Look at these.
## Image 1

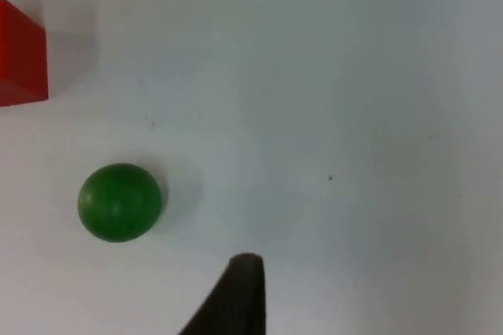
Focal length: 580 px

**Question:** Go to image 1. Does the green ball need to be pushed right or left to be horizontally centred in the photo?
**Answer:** Right

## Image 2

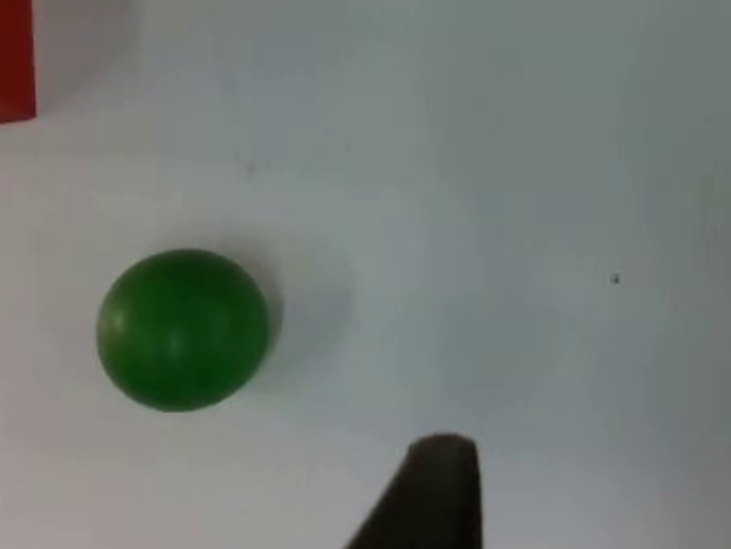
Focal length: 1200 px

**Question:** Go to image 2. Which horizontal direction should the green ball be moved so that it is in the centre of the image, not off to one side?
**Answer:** Right

